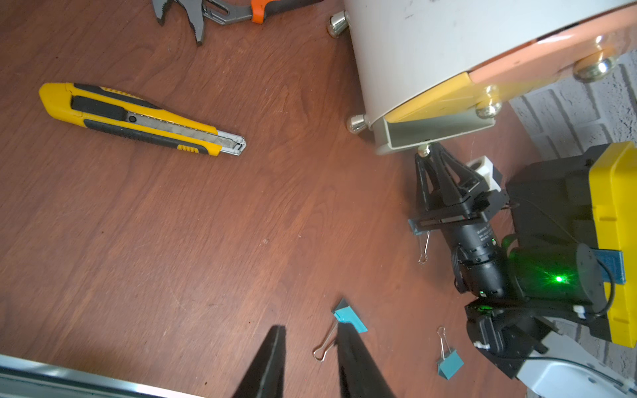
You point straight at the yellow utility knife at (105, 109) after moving 7.1 in left and 2.7 in up.
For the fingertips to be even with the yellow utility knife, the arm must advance 5.6 in.
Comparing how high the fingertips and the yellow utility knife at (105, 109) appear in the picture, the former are lower.
